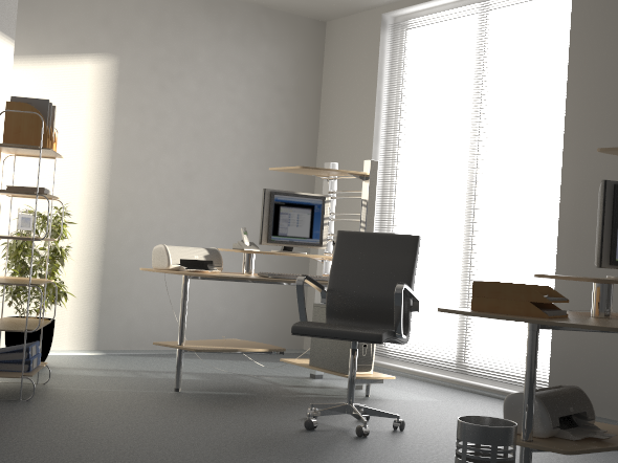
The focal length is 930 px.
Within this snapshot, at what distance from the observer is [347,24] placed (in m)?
8.12

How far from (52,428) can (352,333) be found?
1502 millimetres

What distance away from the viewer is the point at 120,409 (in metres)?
5.00

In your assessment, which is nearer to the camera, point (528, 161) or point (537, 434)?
point (537, 434)

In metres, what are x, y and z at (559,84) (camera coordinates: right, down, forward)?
(1.68, -0.98, 6.19)

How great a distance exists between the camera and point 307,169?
20.4 feet

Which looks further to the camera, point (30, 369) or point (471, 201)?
point (471, 201)

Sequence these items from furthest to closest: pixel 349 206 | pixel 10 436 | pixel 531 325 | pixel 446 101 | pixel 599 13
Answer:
1. pixel 349 206
2. pixel 446 101
3. pixel 599 13
4. pixel 10 436
5. pixel 531 325

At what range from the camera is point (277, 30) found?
26.5 ft

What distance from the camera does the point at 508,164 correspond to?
6.69 metres

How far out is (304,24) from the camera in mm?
8249

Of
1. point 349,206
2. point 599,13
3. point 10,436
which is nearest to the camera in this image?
point 10,436

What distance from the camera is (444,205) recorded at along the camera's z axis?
23.1 feet

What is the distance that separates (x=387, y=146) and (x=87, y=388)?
332 cm

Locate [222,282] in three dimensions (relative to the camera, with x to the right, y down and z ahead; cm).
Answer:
(-73, 43, 784)

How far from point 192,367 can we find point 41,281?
1.78 meters

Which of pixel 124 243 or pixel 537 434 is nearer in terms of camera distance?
pixel 537 434

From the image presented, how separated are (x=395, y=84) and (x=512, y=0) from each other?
4.60 ft

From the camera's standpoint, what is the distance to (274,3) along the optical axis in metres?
7.88

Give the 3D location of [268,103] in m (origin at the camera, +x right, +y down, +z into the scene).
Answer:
(-0.35, -1.12, 8.06)

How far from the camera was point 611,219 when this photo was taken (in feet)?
13.0

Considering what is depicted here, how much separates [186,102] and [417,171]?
1.97 m

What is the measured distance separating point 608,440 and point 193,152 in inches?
190
